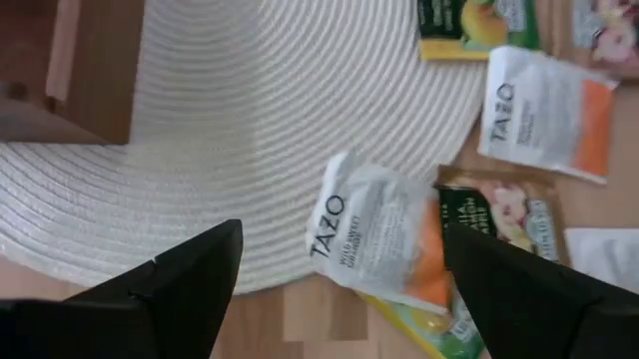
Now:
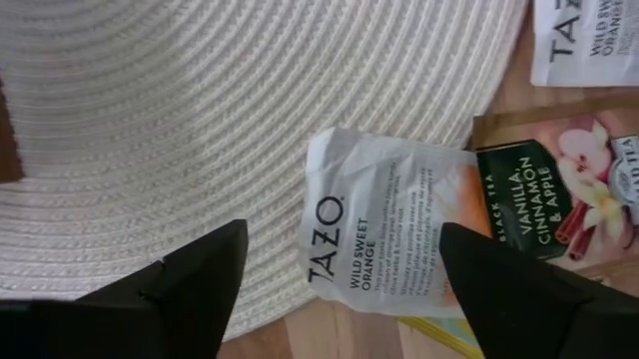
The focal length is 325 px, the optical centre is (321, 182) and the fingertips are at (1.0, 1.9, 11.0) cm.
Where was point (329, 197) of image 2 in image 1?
[336, 196]
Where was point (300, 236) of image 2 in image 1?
[310, 221]
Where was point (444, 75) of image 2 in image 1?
[424, 137]
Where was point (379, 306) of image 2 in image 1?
[357, 282]
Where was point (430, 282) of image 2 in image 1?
[396, 270]
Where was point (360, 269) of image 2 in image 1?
[349, 251]
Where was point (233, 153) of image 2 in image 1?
[275, 157]
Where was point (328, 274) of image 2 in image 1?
[326, 250]
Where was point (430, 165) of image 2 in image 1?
[407, 191]
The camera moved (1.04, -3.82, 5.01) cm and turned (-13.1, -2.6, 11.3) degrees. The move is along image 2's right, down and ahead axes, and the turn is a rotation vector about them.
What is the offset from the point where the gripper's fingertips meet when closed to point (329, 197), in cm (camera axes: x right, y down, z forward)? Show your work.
In image 1: (336, 196)
Lens distortion: small
Without the rotation = (336, 196) rotated by (13.1, 2.6, -11.3) degrees = (346, 117)
Shift in y = 117 - 197 = -80 px
Pixels from centre = 117 - 182 = -65 px
Depth = (focal length * move down - pixels from centre * move ahead) / shift = (325 * (-3.82) - (-65) * 5.01) / (-80) = (-1241.5 - (-325.65)) / (-80) = -915.85 / (-80) = 11.4 cm
Right of the camera = (x - centre x) * depth / focal length = (329 - 321) * 11.4 / 325 = 0.3 cm
Down from the camera = (y - centre y) * depth / focal length = (197 - 182) * 11.4 / 325 = 0.5 cm
Offset = (right, down, depth) - fingertips = (0.3, 0.5, 11.4) - (1.0, 1.9, 11.0) = (-0.7, -1.4, 0.4) cm
Is that point where the fingertips would close? maybe
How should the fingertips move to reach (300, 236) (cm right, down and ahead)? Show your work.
In image 1: (310, 221)
Lens distortion: small
Without the rotation = (310, 221) rotated by (13.1, 2.6, -11.3) degrees = (325, 147)
Shift in y = 147 - 236 = -89 px
Pixels from centre = 147 - 182 = -35 px
Depth = (focal length * move down - pixels from centre * move ahead) / shift = (325 * (-3.82) - (-35) * 5.01) / (-89) = (-1241.5 - (-175.35)) / (-89) = -1066.15 / (-89) = 12.0 cm
Right of the camera = (x - centre x) * depth / focal length = (300 - 321) * 12.0 / 325 = -0.8 cm
Down from the camera = (y - centre y) * depth / focal length = (236 - 182) * 12.0 / 325 = 2.0 cm
Offset = (right, down, depth) - fingertips = (-0.8, 2.0, 12.0) - (1.0, 1.9, 11.0) = (-1.8, 0.1, 1.0) cm
Is that point where the fingertips would close? maybe
